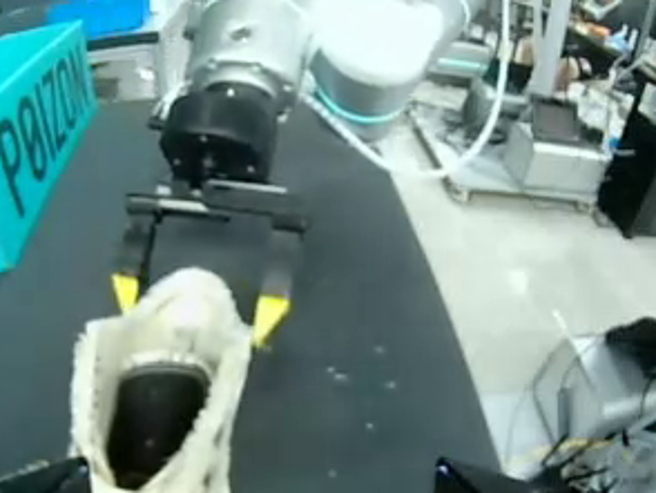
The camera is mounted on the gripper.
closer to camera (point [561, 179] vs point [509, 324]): point [509, 324]
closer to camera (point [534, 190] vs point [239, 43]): point [239, 43]
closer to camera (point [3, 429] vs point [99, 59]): point [3, 429]
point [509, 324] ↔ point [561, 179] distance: 0.9m
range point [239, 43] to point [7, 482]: 0.3m
